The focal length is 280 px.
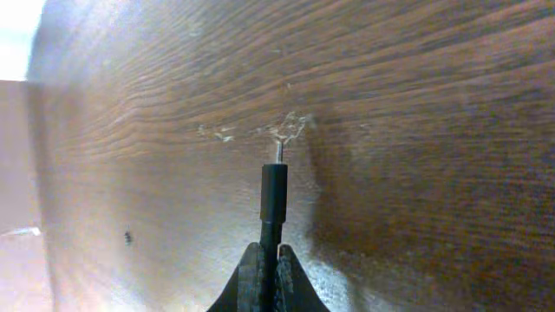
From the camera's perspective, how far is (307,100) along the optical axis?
0.098 m

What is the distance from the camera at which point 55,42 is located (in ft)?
1.349

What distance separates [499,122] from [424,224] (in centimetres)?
3.0

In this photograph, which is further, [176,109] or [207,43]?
[176,109]

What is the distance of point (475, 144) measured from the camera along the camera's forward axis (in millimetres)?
65

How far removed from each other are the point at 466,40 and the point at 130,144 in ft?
0.753

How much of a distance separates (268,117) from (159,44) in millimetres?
107

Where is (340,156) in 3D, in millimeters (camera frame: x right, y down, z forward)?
(21, 0, 91)

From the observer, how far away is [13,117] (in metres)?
0.765

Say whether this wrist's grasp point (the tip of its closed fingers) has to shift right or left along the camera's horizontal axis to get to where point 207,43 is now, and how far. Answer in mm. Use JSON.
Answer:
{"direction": "left", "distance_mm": 33}

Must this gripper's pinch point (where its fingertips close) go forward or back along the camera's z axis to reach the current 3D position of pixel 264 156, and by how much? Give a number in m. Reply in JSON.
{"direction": "forward", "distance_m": 0.021}

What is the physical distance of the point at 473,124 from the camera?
0.212 feet

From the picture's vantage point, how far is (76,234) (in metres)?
0.425

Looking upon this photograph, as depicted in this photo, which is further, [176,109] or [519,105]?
[176,109]

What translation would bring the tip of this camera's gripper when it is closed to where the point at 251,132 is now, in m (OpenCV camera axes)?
(-0.010, -0.045, 0.025)

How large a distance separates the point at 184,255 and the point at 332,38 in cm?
15.1

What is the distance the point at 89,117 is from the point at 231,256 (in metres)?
0.270

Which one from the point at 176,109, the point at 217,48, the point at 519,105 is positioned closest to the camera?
the point at 519,105

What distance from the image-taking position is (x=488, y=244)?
0.064 metres

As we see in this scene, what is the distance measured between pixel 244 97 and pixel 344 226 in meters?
0.067

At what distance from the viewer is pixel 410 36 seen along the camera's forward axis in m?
0.073

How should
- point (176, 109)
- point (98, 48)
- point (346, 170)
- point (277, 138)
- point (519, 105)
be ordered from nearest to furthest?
point (519, 105) → point (346, 170) → point (277, 138) → point (176, 109) → point (98, 48)

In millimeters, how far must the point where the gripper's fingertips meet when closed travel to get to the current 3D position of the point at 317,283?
20

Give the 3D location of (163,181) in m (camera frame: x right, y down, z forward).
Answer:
(-0.075, 0.018, 0.188)

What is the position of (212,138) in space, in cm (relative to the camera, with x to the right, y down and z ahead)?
(-3.2, -0.8, 14.2)

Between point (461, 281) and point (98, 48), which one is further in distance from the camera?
point (98, 48)

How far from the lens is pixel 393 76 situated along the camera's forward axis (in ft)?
0.252
